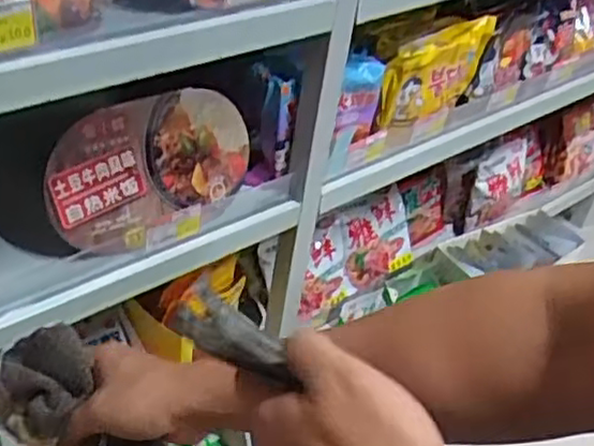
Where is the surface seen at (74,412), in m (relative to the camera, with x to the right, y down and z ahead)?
(-0.161, 0.137, 0.487)

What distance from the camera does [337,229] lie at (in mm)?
1032

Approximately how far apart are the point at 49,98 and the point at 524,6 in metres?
0.626

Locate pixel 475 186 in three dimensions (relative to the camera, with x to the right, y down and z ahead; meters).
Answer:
(0.269, -0.049, 1.135)

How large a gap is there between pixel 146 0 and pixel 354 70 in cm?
27.8

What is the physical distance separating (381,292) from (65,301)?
518mm

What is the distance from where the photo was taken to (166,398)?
0.467 meters

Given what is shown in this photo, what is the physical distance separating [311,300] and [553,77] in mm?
435

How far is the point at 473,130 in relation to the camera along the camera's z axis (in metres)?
0.953

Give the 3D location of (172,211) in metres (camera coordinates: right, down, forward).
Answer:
(-0.126, -0.009, 0.707)

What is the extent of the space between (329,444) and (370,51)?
618 mm

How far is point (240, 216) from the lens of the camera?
756 millimetres

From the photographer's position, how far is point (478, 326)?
1.316 feet

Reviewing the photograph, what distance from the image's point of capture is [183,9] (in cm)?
58.0

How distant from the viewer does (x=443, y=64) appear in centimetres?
83.8

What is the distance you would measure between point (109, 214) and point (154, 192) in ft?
0.169

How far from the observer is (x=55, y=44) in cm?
50.5

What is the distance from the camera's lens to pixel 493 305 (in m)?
0.405

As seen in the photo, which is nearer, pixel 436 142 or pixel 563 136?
pixel 436 142
